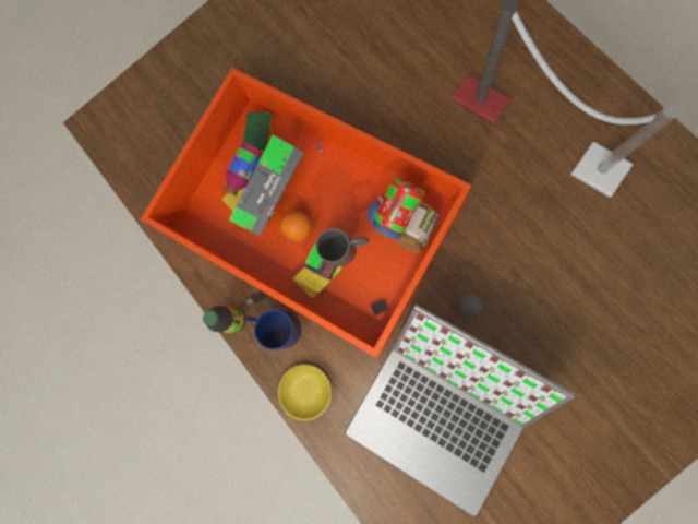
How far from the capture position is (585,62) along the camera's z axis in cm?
110.2

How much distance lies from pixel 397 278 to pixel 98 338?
139.8 cm

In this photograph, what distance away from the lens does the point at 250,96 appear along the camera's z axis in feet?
3.83

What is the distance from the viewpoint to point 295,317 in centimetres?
107.3

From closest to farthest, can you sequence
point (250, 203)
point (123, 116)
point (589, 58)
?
point (250, 203) < point (589, 58) < point (123, 116)

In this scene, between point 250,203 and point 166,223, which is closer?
point 250,203

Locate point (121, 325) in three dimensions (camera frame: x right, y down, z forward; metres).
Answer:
(-0.905, 0.254, 1.884)

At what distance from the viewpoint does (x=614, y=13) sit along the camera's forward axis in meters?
1.83

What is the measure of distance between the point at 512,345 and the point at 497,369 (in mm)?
159

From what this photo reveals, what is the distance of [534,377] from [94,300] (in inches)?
68.08

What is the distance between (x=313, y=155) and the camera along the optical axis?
1147 millimetres

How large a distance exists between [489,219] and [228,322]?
621mm

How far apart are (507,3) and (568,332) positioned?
66.0 centimetres

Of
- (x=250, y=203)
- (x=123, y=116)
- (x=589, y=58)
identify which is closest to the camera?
(x=250, y=203)

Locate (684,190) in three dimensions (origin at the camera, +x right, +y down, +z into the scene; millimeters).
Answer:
(733, -156, 1035)

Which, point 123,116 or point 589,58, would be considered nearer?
point 589,58

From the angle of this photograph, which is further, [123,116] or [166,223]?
[123,116]

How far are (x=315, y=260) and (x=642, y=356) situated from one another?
72.1cm

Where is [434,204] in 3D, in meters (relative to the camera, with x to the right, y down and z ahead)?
(0.198, -0.132, 1.093)

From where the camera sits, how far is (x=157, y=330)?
1863mm

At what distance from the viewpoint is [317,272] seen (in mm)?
1032

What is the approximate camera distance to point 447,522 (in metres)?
0.99

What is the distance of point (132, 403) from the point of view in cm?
183.2
